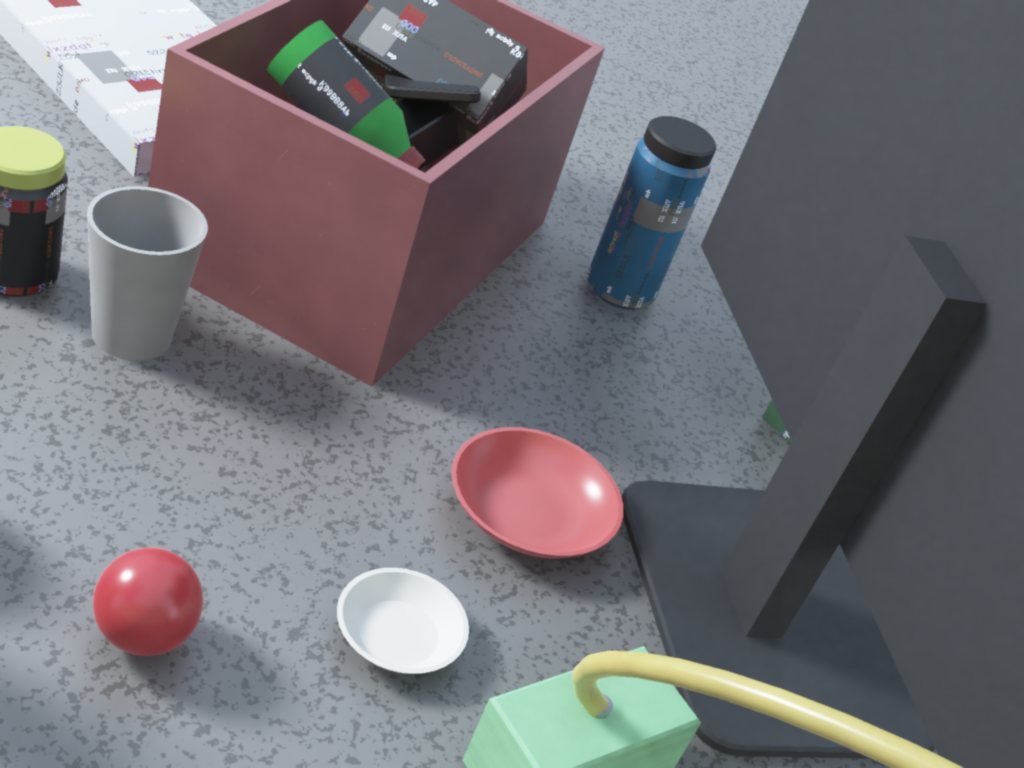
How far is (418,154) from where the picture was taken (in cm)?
95.3

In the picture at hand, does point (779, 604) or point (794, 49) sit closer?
point (779, 604)

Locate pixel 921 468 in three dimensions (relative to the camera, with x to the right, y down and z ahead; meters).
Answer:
(0.223, 0.046, 0.750)

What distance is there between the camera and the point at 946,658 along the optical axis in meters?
0.713

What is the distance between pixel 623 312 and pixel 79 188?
1.429ft

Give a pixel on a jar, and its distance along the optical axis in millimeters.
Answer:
(651, 212), 1065 millimeters

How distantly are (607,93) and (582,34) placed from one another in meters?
0.131

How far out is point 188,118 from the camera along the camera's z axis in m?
0.917

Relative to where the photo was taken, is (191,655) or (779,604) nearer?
(191,655)

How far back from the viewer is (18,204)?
2.878ft

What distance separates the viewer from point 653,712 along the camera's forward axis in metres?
0.731

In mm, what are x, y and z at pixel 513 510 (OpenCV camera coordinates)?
(1, 83, 901)

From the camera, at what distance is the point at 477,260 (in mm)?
1055

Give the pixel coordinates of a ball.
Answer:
[148,601]

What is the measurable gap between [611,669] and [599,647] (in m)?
0.183

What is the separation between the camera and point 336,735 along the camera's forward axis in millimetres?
735

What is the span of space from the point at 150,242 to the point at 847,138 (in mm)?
459

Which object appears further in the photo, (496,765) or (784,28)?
(784,28)

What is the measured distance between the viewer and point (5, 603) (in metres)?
0.740
